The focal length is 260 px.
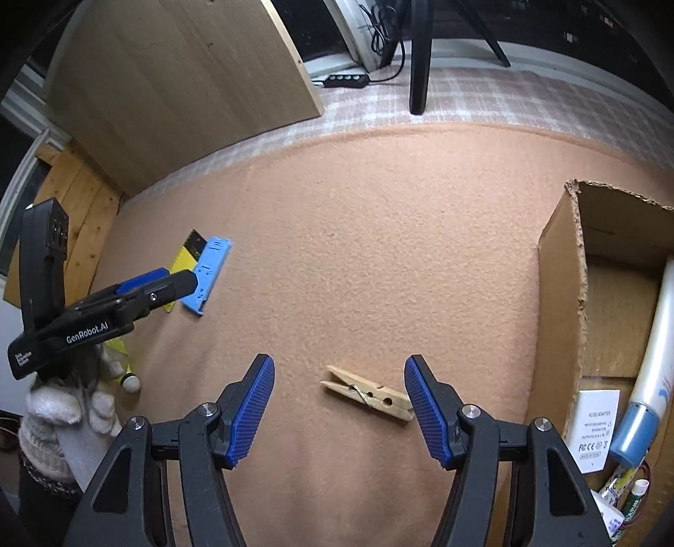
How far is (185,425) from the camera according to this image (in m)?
0.062

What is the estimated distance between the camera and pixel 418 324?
0.499 feet

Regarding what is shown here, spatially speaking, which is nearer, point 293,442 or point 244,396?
point 244,396

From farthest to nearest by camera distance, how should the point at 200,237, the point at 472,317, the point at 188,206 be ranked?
the point at 188,206
the point at 200,237
the point at 472,317

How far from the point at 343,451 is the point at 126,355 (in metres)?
0.331

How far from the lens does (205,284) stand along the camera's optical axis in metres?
0.228

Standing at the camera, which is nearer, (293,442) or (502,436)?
(502,436)

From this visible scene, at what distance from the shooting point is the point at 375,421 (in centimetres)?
14.3

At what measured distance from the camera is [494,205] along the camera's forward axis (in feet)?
0.500

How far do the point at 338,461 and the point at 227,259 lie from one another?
200 millimetres

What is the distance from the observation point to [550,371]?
3.45 inches

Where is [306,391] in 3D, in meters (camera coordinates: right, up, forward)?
(-0.021, -0.068, 0.166)

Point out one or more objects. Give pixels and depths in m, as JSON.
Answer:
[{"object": "peach felt-covered counter", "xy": [379, 235], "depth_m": 0.180}, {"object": "cardboard box", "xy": [560, 294], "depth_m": 0.089}]

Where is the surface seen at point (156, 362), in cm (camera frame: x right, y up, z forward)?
(-21.0, -8.2, 24.0)

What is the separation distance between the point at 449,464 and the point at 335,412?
10.5 centimetres

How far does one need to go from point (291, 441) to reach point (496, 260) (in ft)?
0.604

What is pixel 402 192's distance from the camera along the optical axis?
18.3 centimetres

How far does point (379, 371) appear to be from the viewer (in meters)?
0.153
